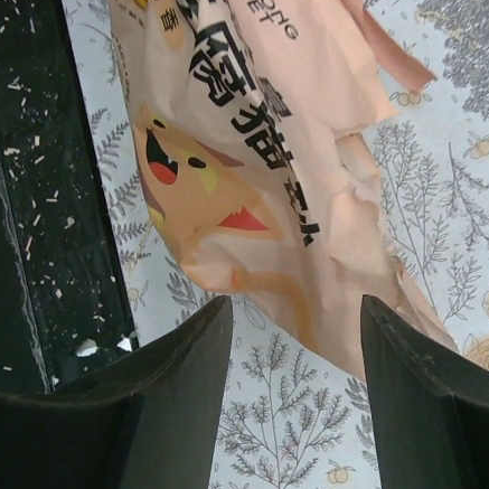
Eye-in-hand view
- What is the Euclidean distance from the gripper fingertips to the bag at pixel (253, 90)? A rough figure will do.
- 8 cm.
